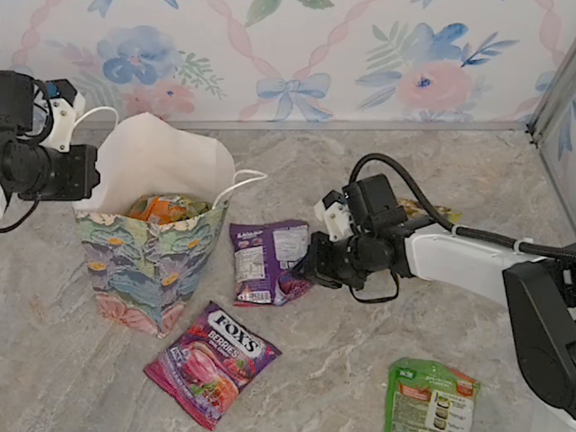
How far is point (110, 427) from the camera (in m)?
0.863
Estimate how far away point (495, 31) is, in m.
1.108
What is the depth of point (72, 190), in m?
0.733
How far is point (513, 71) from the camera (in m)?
1.172
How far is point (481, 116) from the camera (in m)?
1.260
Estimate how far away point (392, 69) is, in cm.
117.2
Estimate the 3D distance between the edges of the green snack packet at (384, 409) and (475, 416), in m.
0.126
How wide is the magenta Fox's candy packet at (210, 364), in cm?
16.0
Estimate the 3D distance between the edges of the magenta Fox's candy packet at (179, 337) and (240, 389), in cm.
11.5
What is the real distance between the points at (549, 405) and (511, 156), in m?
0.753
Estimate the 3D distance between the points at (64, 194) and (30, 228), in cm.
37.2
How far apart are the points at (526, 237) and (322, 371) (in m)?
0.448
